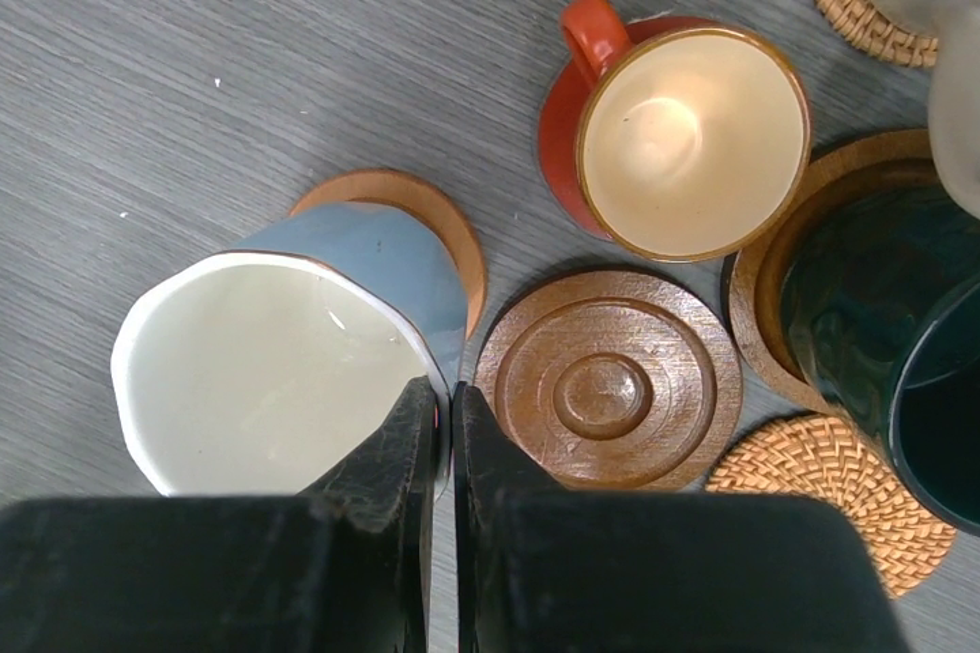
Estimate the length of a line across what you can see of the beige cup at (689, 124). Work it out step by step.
True span: about 6.2 cm
Endpoints: (577, 136), (807, 113)
Span in pixels = sqrt((807 - 577)^2 + (136 - 113)^2) = 231 px
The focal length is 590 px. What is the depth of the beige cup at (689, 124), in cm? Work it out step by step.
Distance = focal length * true span / span in pixels = 590 * 6.2 / 231 = 15.8 cm
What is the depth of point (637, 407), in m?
0.25
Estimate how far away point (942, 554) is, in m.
0.26
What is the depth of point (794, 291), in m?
0.21
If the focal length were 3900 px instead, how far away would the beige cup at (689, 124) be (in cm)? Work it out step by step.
Distance = focal length * true span / span in pixels = 3900 * 6.2 / 231 = 104.7 cm
